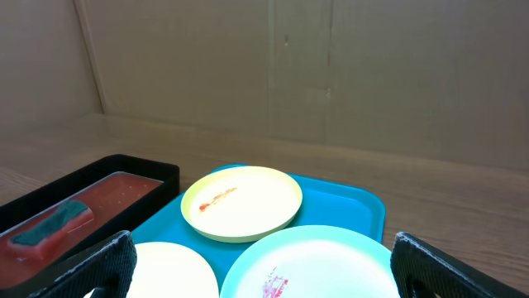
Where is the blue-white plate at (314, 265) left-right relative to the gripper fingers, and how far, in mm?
right by 58
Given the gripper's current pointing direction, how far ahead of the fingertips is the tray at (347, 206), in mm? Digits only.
262
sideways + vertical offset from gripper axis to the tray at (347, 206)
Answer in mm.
right by 128 and down by 178
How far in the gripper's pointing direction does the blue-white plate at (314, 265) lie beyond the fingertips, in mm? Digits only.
149
